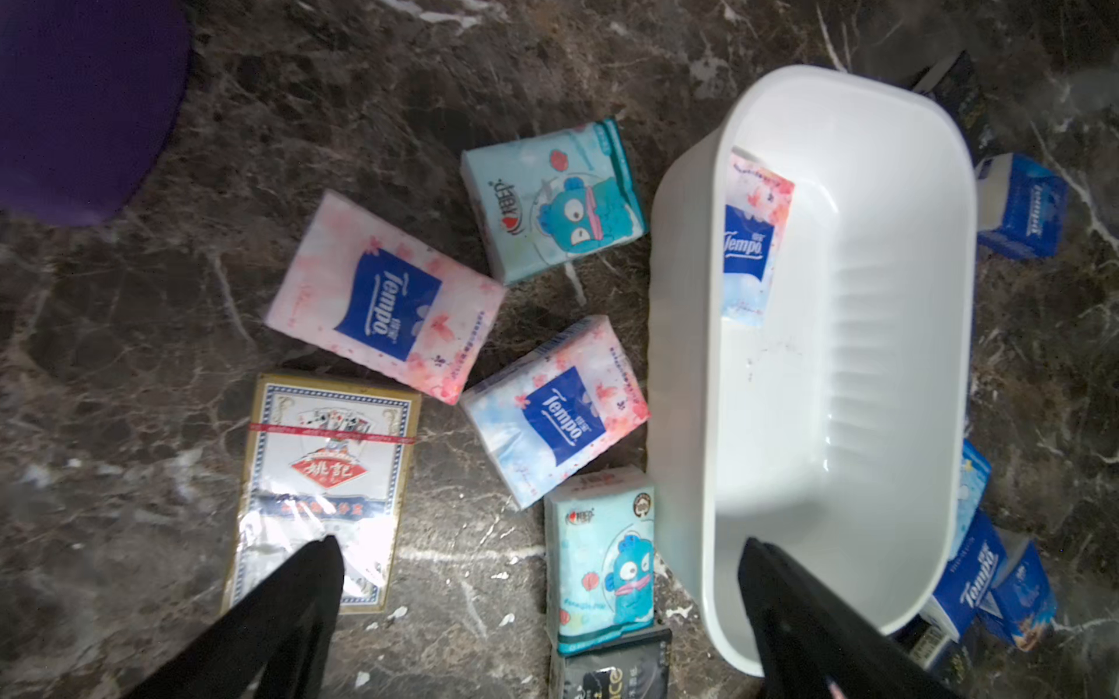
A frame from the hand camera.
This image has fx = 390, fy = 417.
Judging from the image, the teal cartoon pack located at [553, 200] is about 0.072 m long.
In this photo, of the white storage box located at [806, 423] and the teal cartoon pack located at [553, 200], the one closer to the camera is the teal cartoon pack.
